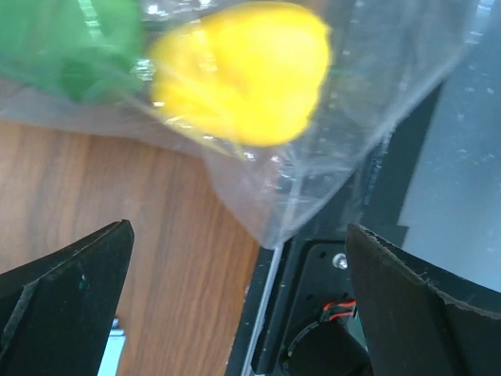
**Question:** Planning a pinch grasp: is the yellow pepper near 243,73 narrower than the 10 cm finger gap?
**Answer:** yes

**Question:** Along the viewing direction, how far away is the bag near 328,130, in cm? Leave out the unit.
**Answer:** 28.3

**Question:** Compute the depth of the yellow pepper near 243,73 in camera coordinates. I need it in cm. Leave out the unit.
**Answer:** 16.8

